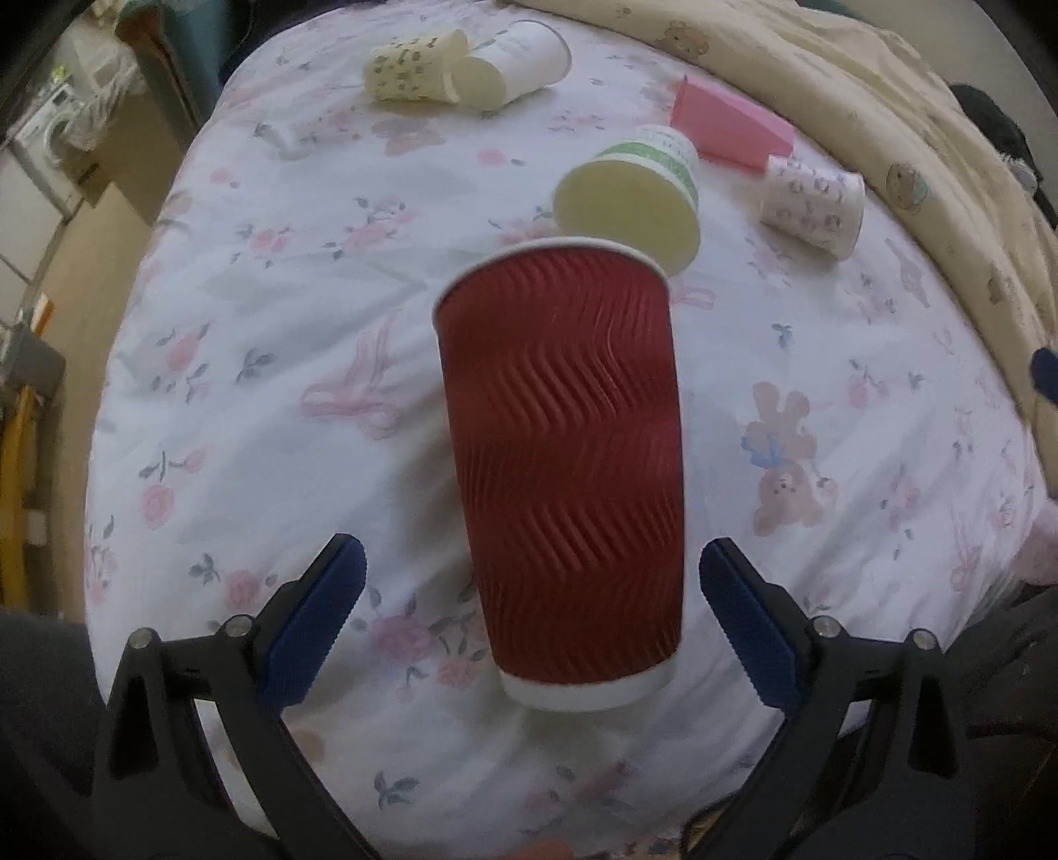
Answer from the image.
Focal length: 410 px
What gripper opening do I need for the red ribbed paper cup? Round it. That'd be about 7 cm.
Of the floral bedsheet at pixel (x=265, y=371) and the red ribbed paper cup, which sits deeper in the scene? It's the floral bedsheet.
How far would I have to move to get from the floral bedsheet to the red ribbed paper cup at pixel (x=563, y=470) in a straight line? Round it. About 15 cm apart.
